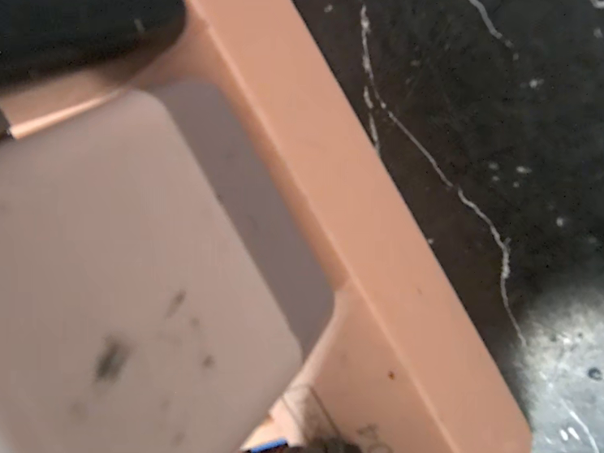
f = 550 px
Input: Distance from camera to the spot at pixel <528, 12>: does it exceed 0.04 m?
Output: yes
